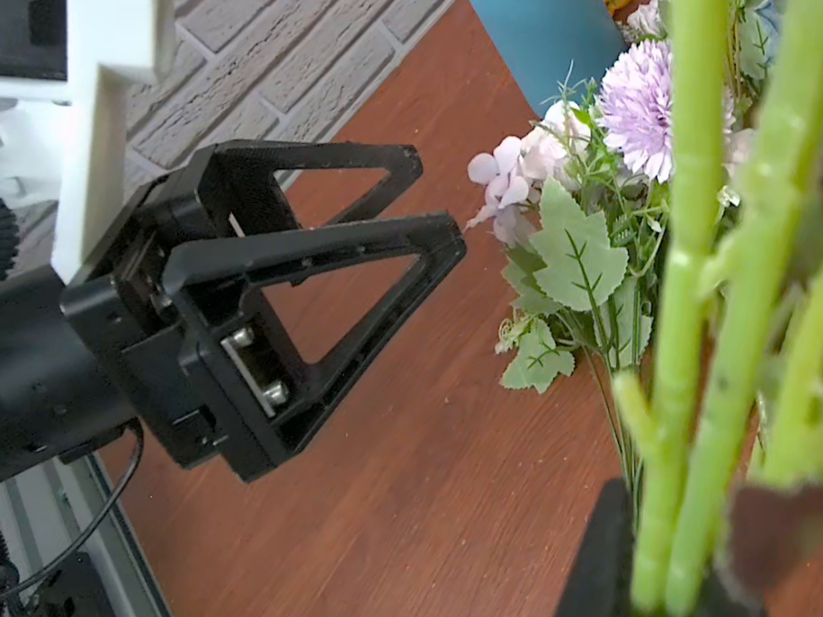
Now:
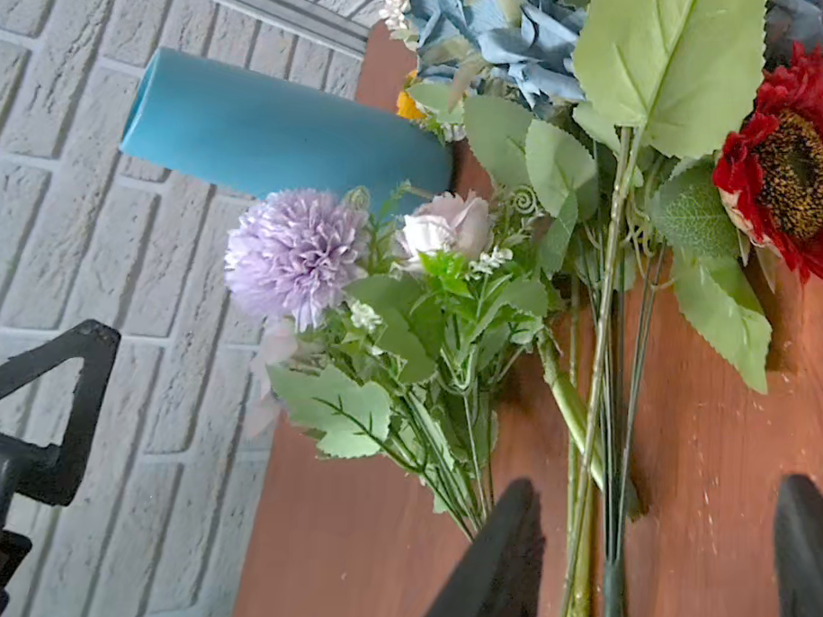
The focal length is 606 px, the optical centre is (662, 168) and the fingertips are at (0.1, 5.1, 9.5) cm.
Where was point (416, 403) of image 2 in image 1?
[636, 290]
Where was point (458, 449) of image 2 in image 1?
[639, 351]
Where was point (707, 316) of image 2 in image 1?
out of view
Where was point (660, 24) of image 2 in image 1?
out of view
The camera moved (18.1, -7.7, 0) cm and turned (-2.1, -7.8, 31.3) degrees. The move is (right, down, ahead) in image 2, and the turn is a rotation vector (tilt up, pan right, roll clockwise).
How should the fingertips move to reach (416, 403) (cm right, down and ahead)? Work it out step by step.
Same point in image 1: (636, 290)
Lens distortion: small
With the camera's turn undone = (636, 290) rotated by (2.1, 7.8, -31.3) degrees = (776, 243)
Shift in x = 776 − 416 = 360 px
Pixels from centre = 776 − 662 = 114 px
Depth = (focal length × move right − pixels from centre × move ahead) / shift = (606 × 18.1 − 114 × 0) / 360 = (10968.6 − 0) / 360 = 10968.6 / 360 = 30.5 cm
Right of the camera ≈ -12.4 cm
Down from the camera ≈ 11.1 cm
Offset = (right, down, depth) − fingertips = (-12.4, 11.1, 30.5) − (0.1, 5.1, 9.5) = (-12.5, 6.0, 21.0) cm
Between the fingers? no
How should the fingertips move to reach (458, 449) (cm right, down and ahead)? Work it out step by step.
Same point in image 1: (639, 351)
Lens distortion: small
With the camera's turn undone = (639, 351) rotated by (2.1, 7.8, -31.3) degrees = (811, 294)
Shift in x = 811 − 458 = 353 px
Pixels from centre = 811 − 662 = 149 px
Depth = (focal length × move right − pixels from centre × move ahead) / shift = (606 × 18.1 − 149 × 0) / 353 = (10968.6 − 0) / 353 = 10968.6 / 353 = 31.1 cm
Right of the camera ≈ -10.5 cm
Down from the camera ≈ 13.5 cm
Offset = (right, down, depth) − fingertips = (-10.5, 13.5, 31.1) − (0.1, 5.1, 9.5) = (-10.6, 8.4, 21.6) cm
Between the fingers? no
